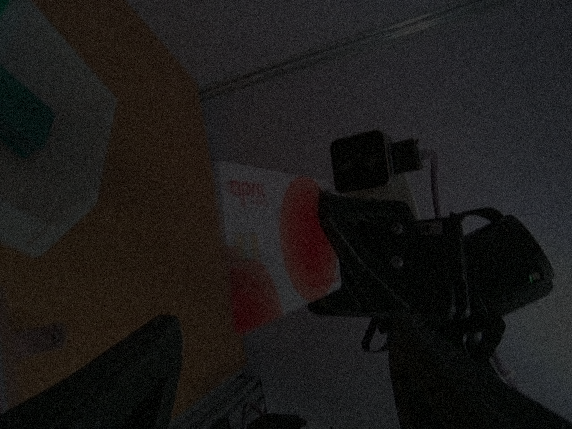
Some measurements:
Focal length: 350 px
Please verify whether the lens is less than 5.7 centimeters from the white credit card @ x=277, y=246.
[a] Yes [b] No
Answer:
[b]
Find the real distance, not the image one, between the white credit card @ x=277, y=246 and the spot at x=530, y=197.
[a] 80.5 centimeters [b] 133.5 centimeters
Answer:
[a]
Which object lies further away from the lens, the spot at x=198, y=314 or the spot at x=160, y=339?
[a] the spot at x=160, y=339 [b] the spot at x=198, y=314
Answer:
[b]
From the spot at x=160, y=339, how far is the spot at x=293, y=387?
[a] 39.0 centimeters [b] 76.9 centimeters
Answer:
[b]
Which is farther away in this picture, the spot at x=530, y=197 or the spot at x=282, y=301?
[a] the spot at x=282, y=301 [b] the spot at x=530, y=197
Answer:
[b]
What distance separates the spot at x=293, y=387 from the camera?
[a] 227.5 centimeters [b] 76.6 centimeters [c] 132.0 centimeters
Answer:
[b]
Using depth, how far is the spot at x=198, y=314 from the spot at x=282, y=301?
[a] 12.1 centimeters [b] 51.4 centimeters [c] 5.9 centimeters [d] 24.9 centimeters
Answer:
[b]
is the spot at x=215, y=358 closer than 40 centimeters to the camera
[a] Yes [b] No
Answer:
[b]
